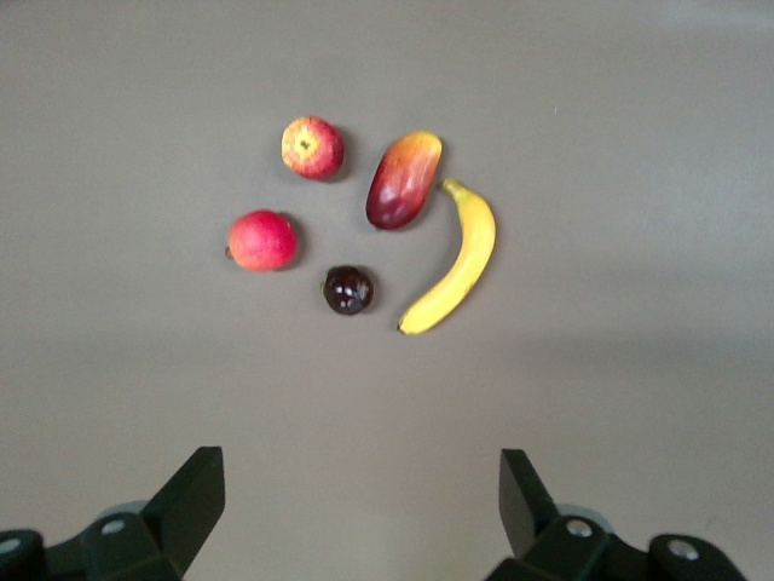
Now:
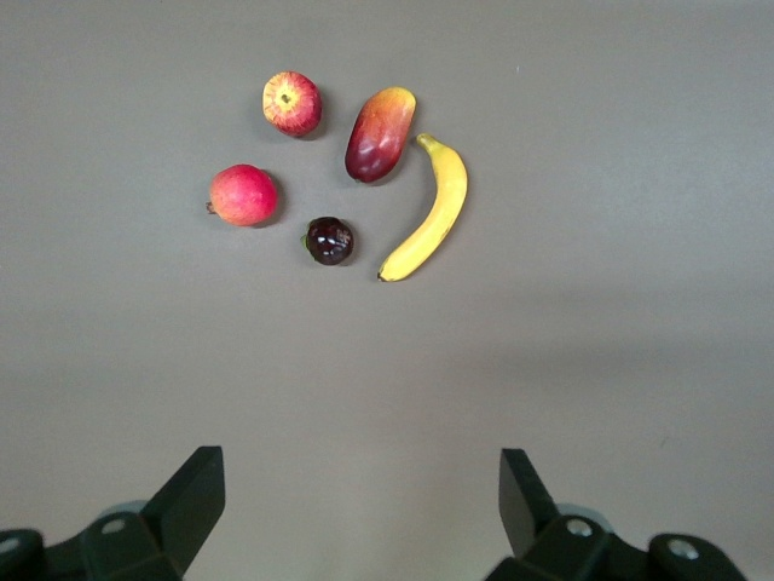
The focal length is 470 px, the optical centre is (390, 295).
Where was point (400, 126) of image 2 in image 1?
[424, 173]
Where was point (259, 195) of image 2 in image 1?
[276, 243]
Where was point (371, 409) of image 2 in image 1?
[388, 464]
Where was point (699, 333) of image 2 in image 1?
[757, 407]
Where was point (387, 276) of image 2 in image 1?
[407, 329]
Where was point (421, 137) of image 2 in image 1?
[447, 182]
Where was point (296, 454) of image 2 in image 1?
[310, 503]
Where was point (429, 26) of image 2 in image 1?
[460, 64]
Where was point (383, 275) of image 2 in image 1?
[403, 327]
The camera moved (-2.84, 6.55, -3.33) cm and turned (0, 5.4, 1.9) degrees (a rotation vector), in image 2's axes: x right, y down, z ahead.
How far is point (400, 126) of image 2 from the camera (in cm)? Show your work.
Same point in image 1: (424, 173)
Lens distortion: small
Without the rotation = (424, 173) rotated by (0, -5.4, -1.9) degrees = (376, 173)
Shift in y = 173 - 126 = 47 px
Pixels from centre = 173 - 295 = -122 px
Depth = (focal length × move down - pixels from centre × move ahead) / shift = (470 × 6.55 - (-122) × (-3.33)) / 47 = (3078.5 - 406.26) / 47 = 2672.24 / 47 = 56.9 cm
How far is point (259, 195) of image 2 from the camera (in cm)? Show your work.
Same point in image 1: (276, 243)
Lens distortion: small
Without the rotation = (276, 243) rotated by (0, -5.4, -1.9) degrees = (226, 246)
Shift in y = 246 - 195 = 51 px
Pixels from centre = 246 - 295 = -49 px
Depth = (focal length × move down - pixels from centre × move ahead) / shift = (470 × 6.55 - (-49) × (-3.33)) / 51 = (3078.5 - 163.17) / 51 = 2915.33 / 51 = 57.2 cm
